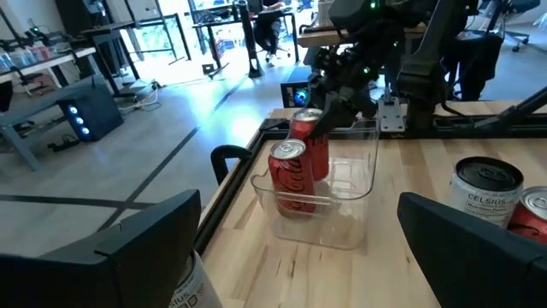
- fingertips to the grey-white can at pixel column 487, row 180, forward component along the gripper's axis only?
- 14.1 centimeters
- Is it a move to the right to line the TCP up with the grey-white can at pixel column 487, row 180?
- yes
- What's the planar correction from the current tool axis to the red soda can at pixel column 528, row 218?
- right 23.2 centimeters, down 9.0 centimeters
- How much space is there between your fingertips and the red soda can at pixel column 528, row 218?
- 28.2 centimeters
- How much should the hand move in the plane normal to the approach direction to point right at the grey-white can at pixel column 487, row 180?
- right 19.0 centimeters, down 5.4 centimeters
